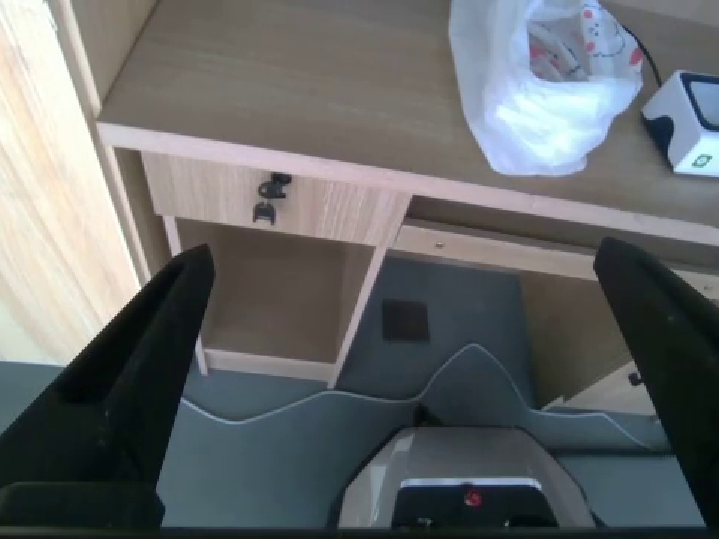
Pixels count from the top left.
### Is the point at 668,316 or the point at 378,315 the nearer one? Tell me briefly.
Going with the point at 668,316.

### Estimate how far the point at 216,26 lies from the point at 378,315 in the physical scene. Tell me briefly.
About 68.8 centimetres.

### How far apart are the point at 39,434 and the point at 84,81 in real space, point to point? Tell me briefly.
Roughly 43.1 centimetres.

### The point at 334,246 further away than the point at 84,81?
Yep

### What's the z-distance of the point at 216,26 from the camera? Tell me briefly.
It's about 53.8 centimetres away.

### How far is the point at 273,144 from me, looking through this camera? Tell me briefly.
Approximately 45.8 centimetres.

